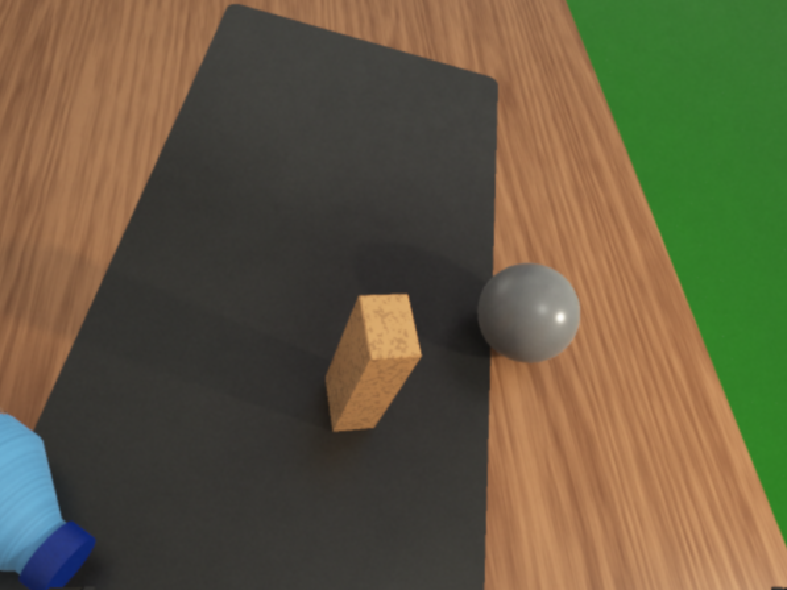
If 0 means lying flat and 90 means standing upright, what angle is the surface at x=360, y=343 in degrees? 89°
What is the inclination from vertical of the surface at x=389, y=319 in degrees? 90°
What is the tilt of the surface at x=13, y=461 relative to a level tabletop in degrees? 47°
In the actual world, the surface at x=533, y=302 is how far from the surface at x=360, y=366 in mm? 132 mm
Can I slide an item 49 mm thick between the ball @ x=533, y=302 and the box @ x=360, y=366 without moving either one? yes
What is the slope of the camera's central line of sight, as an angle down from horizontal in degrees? 55°
